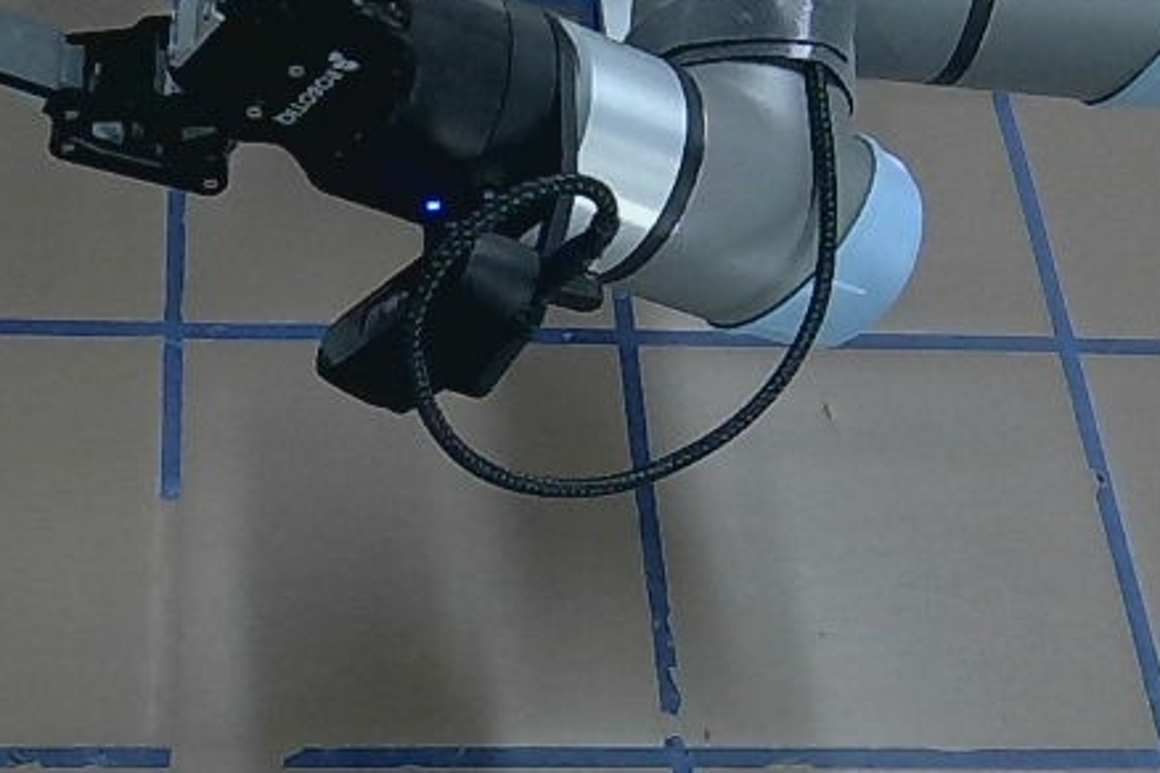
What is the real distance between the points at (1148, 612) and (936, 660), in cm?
11.3
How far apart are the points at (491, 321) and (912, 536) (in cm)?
48.7
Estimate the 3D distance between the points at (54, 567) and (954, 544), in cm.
45.2
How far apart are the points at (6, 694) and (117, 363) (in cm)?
19.0
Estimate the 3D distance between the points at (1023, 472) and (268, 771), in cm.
42.1
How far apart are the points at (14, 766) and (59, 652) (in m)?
0.06
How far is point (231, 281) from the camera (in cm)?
98.8
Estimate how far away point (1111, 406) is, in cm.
97.6
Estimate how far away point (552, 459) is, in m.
0.94
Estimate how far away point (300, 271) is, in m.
0.99
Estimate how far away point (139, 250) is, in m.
0.99
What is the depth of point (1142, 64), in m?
0.64
